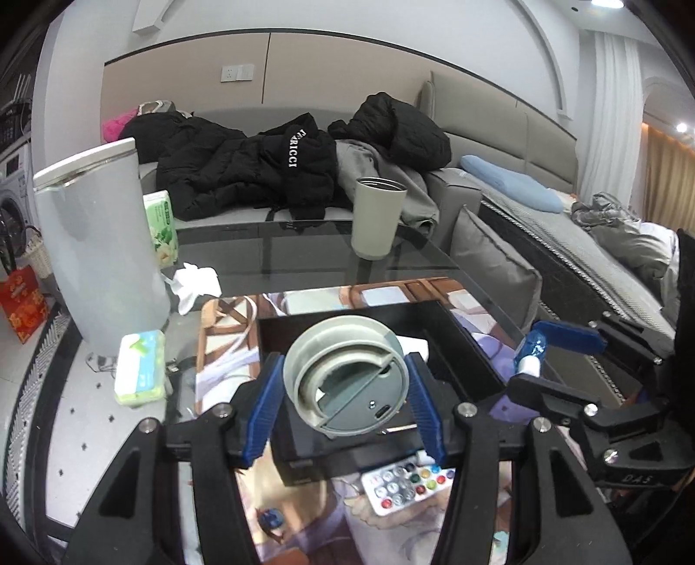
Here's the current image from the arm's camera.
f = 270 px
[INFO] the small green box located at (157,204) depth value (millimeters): 306
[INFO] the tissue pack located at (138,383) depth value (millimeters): 168
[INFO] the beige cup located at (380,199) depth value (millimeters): 388
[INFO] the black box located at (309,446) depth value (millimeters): 189
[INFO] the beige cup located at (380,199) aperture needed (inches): 2.9
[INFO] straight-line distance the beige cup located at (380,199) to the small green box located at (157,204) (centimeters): 33.9
